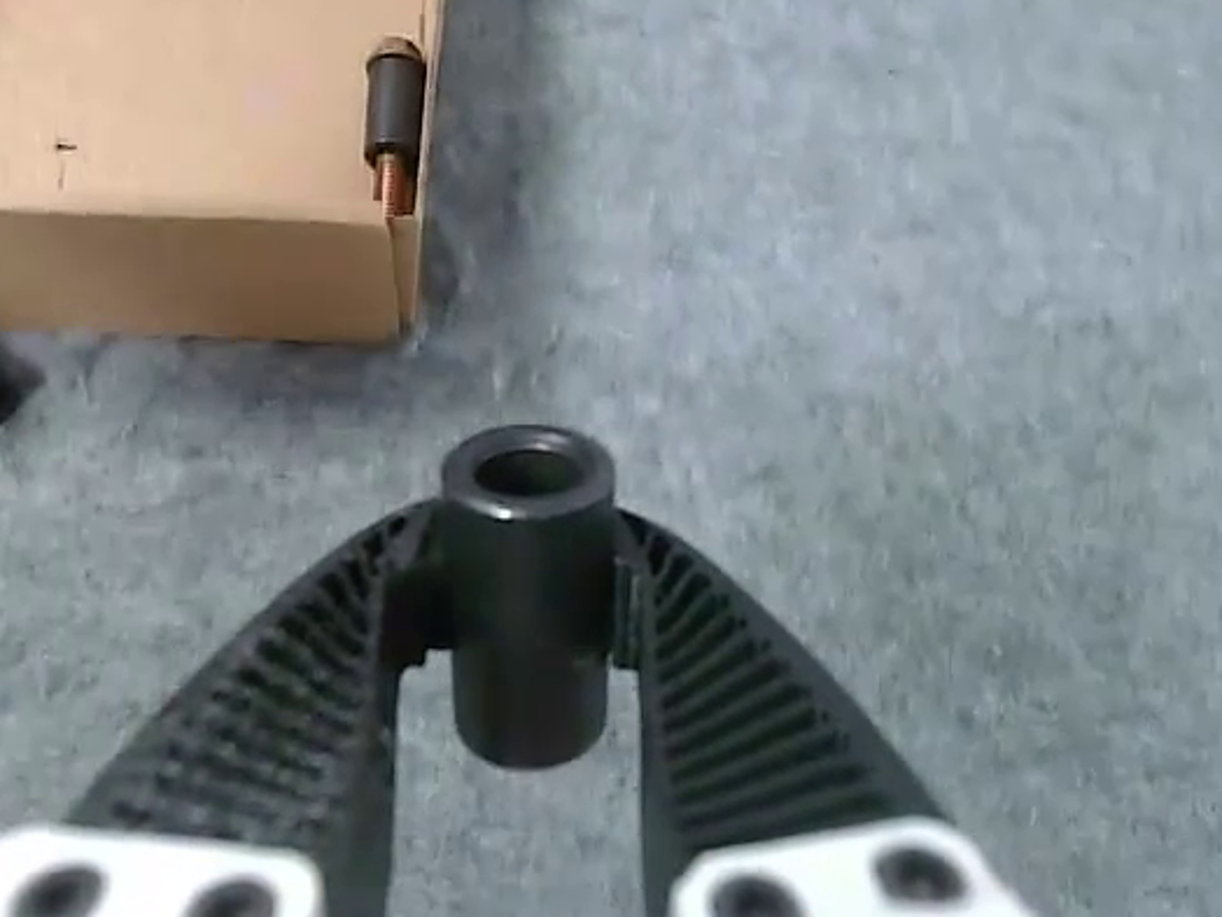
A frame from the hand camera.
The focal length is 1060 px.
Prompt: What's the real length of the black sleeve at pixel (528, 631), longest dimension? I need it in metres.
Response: ~0.043 meters.

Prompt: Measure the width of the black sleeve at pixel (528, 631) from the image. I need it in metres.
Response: ~0.019 meters.

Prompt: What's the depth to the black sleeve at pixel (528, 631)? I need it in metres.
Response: ~0.122 meters.

